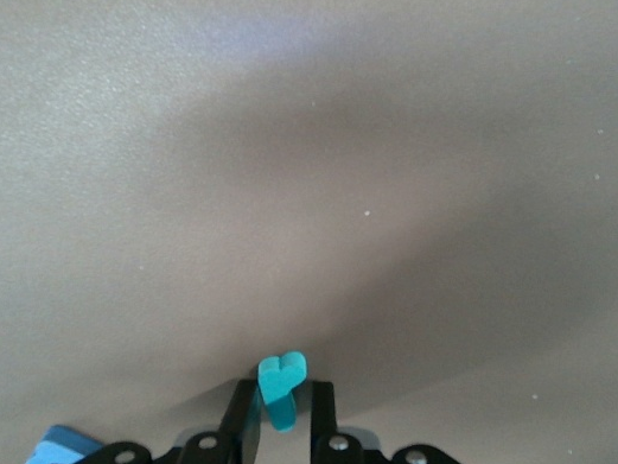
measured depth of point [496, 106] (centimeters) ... 14.1
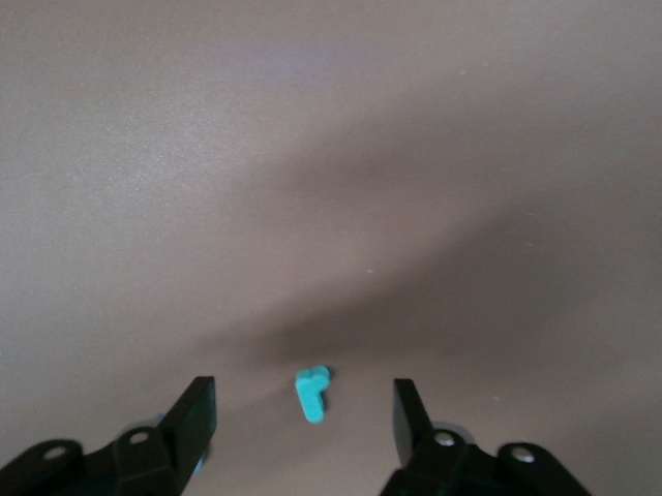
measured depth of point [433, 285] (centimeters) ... 19.3
